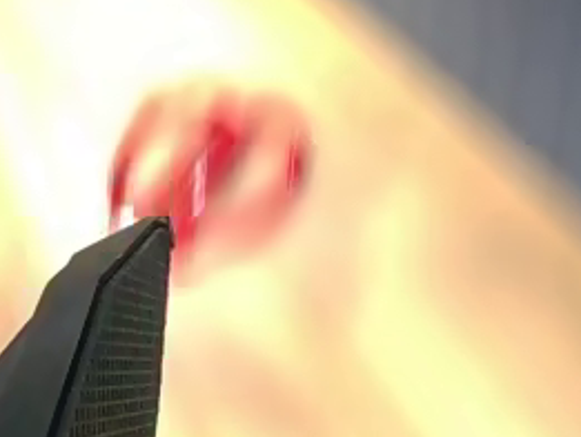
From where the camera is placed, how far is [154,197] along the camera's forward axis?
0.41 metres

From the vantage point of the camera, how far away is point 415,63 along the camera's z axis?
16.70 inches

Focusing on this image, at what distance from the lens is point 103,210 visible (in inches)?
15.84

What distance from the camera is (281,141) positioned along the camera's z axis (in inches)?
16.36

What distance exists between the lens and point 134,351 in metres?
0.11
